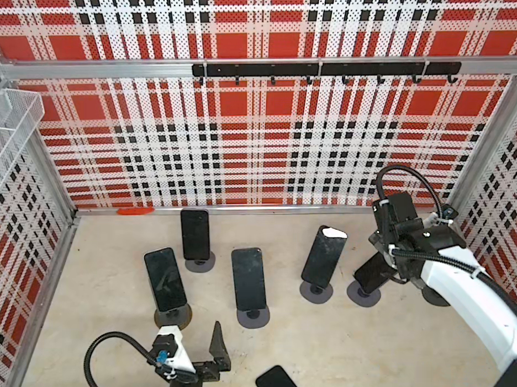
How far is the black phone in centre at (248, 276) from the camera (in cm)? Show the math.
Endpoints: (245, 247), (251, 305)
Real size ≈ 13.7 cm
Size in the image = sqrt((251 - 245)^2 + (305 - 247)^2) = 58 px
Focal length ≈ 400 px
Distance = focal length * real size / size in the image = 400 * 13.7 / 58 = 94.5 cm
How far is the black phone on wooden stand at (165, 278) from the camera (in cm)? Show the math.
Endpoints: (158, 249), (172, 308)
Real size ≈ 14.2 cm
Size in the image = sqrt((172 - 158)^2 + (308 - 249)^2) = 61 px
Distance = focal length * real size / size in the image = 400 * 14.2 / 61 = 93.1 cm
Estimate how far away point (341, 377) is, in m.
0.905
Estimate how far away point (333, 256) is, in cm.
97.2
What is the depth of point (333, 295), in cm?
103.8
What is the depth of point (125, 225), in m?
1.218
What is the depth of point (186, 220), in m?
1.007
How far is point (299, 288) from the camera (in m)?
1.058
